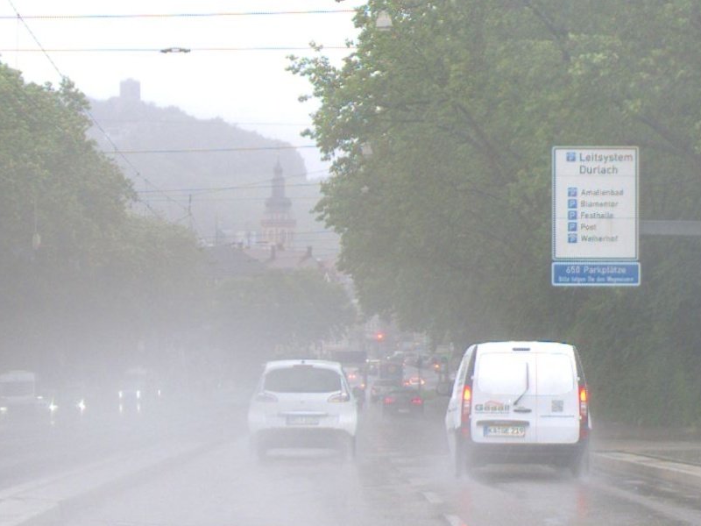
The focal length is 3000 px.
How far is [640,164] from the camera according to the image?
66.4m

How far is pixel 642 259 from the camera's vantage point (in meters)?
66.3

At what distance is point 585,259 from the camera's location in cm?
6632

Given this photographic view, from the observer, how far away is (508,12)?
226ft

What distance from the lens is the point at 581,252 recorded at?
2599 inches

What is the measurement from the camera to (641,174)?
218ft

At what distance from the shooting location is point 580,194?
66041 mm

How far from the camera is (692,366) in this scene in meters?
76.6
